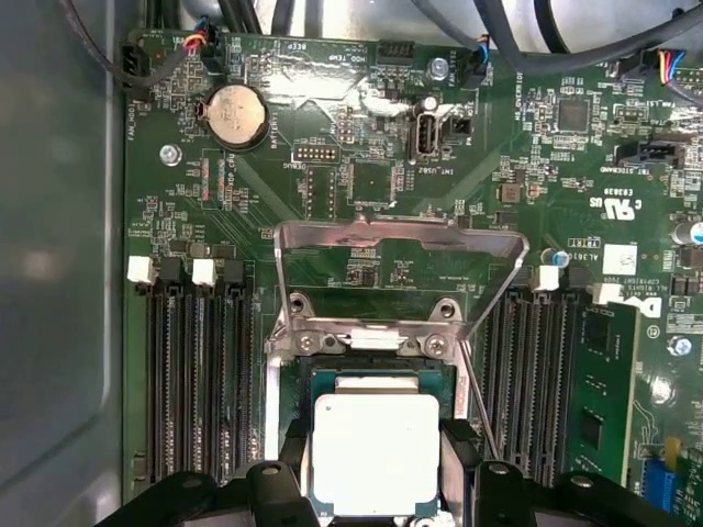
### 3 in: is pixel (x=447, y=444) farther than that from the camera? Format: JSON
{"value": true}

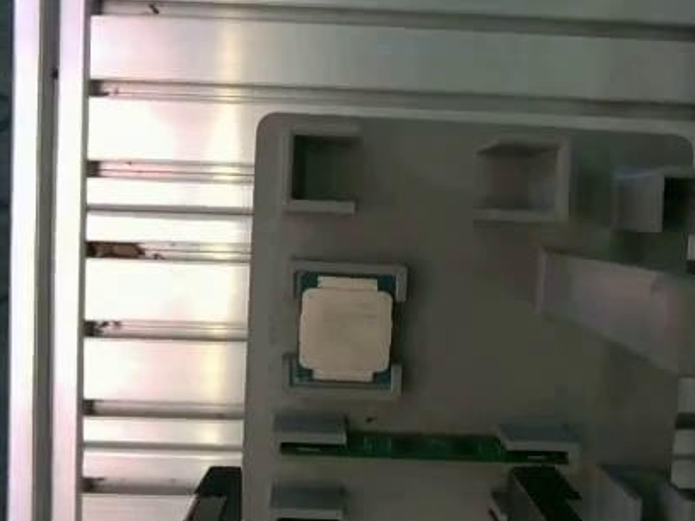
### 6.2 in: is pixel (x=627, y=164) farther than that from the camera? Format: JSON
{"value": true}

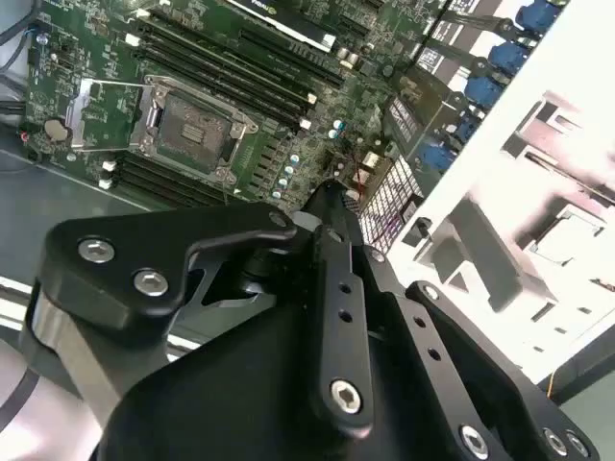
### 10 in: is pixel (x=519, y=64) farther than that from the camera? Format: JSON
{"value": false}

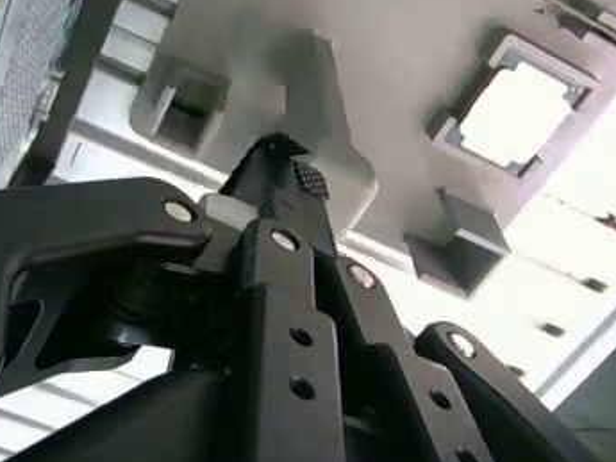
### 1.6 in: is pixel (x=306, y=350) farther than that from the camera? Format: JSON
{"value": true}

